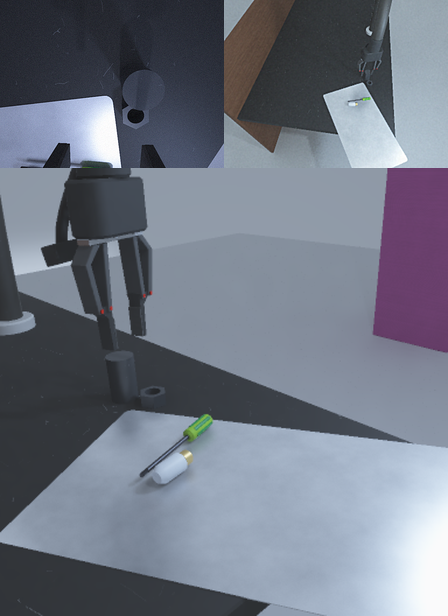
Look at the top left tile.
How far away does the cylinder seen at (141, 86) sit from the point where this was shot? I'd estimate 12.7 cm.
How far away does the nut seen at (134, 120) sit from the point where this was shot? I'd estimate 19.2 cm.
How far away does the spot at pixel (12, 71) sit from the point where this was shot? I'd estimate 18.8 cm.
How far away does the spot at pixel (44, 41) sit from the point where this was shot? I'd estimate 17.9 cm.
